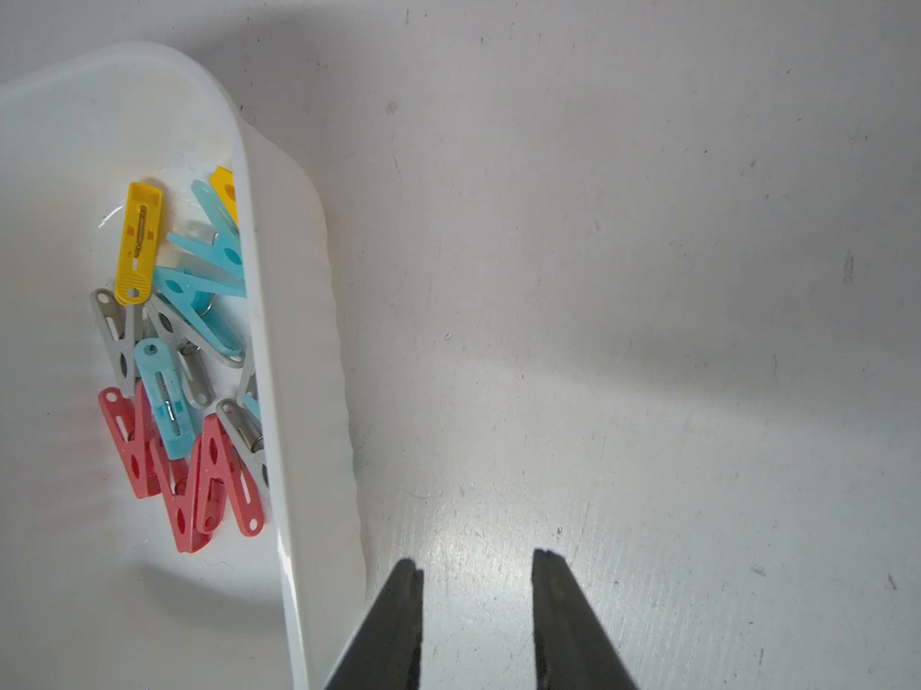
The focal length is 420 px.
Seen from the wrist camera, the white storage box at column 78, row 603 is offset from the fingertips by 7 in left.
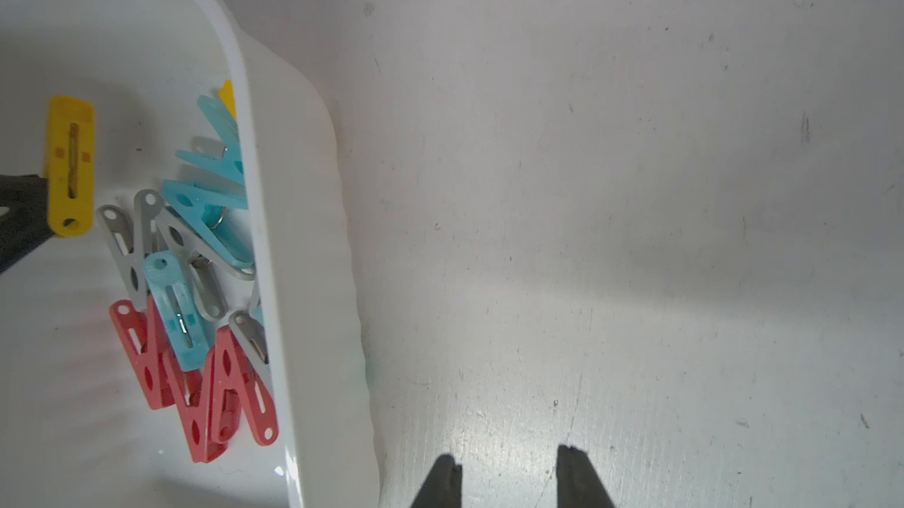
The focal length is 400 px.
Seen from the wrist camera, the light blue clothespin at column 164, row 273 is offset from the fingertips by 6 in left.
